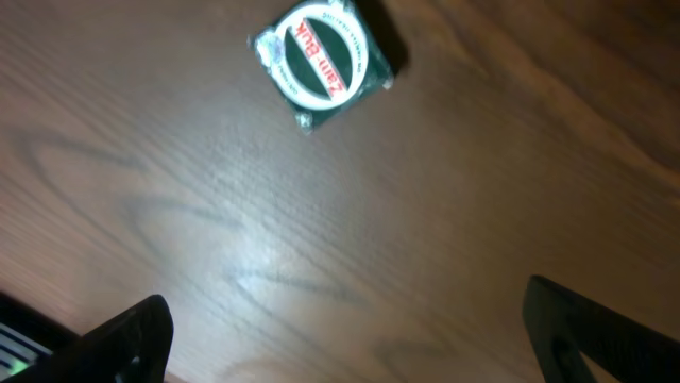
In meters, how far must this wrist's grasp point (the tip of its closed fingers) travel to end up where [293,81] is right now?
0.14

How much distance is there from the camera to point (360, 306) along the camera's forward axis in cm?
27.2

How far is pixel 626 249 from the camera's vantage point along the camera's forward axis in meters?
0.23

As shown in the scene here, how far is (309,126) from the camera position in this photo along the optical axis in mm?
206

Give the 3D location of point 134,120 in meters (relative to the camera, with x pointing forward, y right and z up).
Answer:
(0.247, -0.146, 0.050)

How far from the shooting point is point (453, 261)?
0.25 meters

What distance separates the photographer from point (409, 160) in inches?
9.05

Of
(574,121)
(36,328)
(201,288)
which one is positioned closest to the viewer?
(574,121)

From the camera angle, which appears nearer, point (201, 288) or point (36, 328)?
point (201, 288)

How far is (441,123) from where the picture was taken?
219 millimetres

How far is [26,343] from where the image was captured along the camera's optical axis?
0.32m

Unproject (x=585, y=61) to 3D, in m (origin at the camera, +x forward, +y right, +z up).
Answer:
(0.196, 0.143, 0.074)

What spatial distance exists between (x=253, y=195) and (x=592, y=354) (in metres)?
0.22

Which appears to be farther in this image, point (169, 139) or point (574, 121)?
point (169, 139)

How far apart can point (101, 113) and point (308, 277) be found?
0.641 ft

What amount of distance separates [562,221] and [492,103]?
0.09 m

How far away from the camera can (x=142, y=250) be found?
0.932ft

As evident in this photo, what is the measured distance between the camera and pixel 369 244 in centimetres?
25.4

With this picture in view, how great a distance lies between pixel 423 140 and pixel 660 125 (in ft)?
0.45

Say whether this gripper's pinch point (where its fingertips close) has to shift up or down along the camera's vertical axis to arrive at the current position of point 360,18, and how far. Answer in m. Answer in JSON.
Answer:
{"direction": "up", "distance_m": 0.127}

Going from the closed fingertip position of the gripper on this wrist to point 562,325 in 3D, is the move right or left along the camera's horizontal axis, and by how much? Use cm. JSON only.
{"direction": "right", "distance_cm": 5.2}

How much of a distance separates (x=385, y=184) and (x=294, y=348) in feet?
0.55

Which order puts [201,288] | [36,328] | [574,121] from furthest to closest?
[36,328] → [201,288] → [574,121]

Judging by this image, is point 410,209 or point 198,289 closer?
point 410,209

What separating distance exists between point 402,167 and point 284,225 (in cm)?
9.6

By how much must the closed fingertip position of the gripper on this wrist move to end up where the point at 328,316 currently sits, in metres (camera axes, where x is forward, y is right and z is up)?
(0.185, -0.006, -0.068)

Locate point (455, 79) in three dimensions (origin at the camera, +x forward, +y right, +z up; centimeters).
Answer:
(21.0, 7.2, 6.7)
